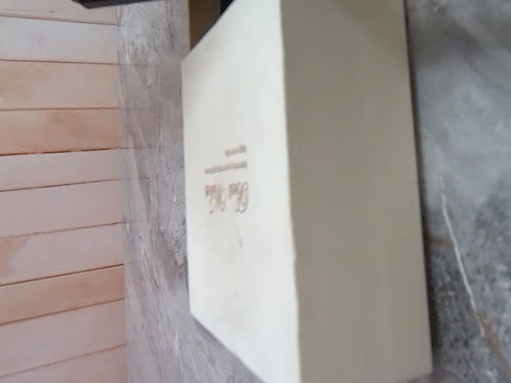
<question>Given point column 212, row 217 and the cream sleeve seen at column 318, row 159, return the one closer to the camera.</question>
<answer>Pretty sure it's the cream sleeve seen at column 318, row 159.</answer>
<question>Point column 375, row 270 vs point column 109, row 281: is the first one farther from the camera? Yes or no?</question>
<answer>no</answer>
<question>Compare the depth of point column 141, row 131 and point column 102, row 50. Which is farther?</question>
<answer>The more distant is point column 102, row 50.</answer>
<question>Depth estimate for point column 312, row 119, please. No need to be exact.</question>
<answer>Approximately 92 millimetres.</answer>
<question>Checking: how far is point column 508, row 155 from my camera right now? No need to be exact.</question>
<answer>Looks like 80 millimetres.</answer>
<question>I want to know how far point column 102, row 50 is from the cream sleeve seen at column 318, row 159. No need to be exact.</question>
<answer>I'd say 744 millimetres.</answer>
